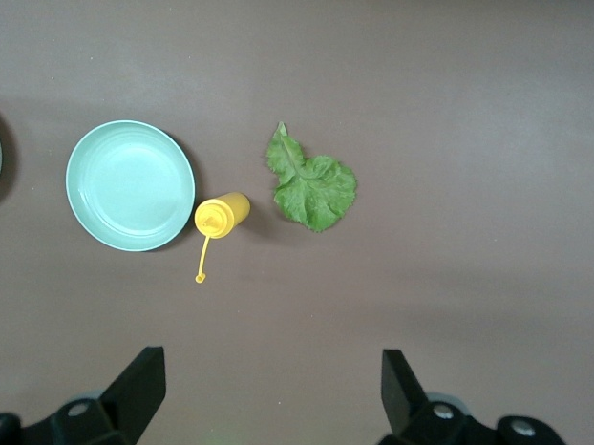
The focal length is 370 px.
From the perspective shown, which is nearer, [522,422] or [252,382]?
[522,422]

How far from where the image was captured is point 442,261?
1.905ft

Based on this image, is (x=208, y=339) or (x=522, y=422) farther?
(x=208, y=339)

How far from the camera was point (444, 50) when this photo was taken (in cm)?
52.7

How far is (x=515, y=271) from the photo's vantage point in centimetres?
57.8

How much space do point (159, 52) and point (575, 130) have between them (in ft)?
2.060

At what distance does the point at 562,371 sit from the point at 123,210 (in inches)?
30.02

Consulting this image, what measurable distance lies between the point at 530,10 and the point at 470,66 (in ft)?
0.354

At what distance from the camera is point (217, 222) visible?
1.415 feet

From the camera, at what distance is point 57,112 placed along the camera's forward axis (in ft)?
1.872

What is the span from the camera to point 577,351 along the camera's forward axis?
1.953 feet

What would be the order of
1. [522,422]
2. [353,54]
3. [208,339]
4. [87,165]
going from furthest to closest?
[208,339] → [87,165] → [353,54] → [522,422]

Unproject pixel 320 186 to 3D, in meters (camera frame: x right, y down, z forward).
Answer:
(0.035, -0.054, 0.560)

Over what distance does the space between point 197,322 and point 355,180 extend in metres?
0.349

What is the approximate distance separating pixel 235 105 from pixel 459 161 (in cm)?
34.9

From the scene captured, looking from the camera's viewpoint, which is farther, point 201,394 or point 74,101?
point 201,394

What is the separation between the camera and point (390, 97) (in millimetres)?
542

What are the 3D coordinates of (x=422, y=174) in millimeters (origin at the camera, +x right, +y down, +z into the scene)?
(191, -73, 559)

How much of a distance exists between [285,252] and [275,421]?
1.003 feet

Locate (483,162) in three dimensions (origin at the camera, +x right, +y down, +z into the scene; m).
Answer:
(0.282, -0.090, 0.552)

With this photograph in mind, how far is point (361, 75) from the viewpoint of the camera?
539 millimetres

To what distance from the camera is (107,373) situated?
2.106ft

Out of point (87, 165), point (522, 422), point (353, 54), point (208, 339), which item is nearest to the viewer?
point (522, 422)
